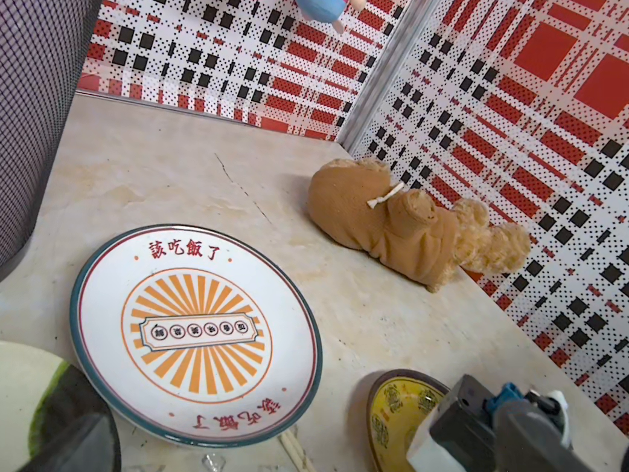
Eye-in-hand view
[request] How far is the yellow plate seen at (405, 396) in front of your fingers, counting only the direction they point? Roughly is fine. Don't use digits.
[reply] Twenty centimetres
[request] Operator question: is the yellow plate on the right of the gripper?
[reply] Yep
